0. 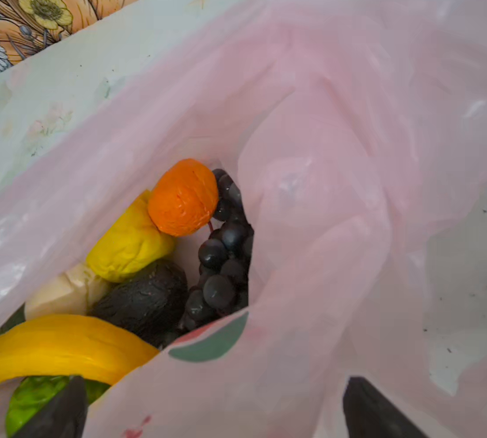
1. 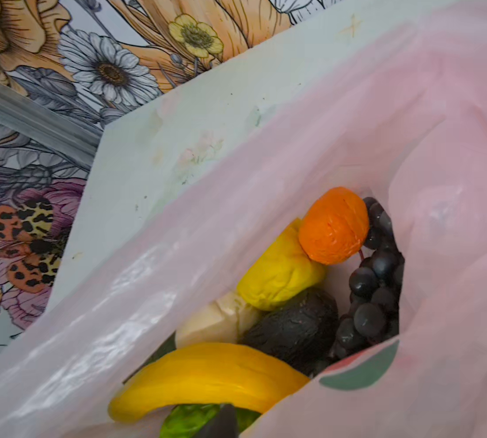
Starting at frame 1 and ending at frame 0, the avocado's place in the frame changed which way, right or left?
left
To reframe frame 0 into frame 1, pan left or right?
left
